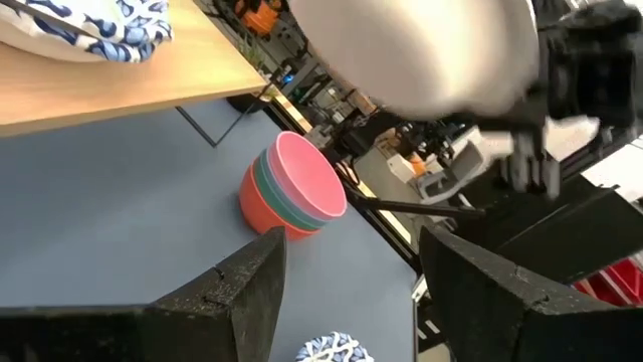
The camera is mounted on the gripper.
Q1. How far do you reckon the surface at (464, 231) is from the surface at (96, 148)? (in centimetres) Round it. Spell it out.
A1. Eighty centimetres

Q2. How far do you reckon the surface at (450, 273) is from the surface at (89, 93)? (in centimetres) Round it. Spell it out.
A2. Twenty-six centimetres

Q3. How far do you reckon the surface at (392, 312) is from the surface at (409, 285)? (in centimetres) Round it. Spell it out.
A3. Seventeen centimetres

